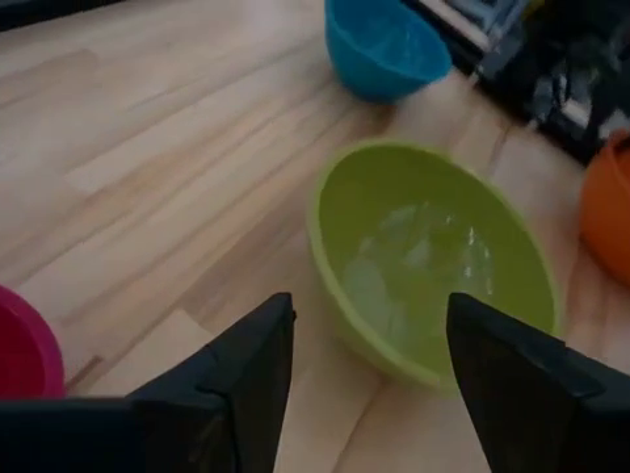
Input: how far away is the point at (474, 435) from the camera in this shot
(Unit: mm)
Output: It's about 292 mm away.
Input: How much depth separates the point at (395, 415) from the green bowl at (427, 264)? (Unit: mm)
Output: Estimated 59 mm.
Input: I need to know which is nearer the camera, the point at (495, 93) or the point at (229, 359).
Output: I'd say the point at (229, 359).
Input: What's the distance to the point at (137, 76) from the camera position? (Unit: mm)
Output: It's about 368 mm away.
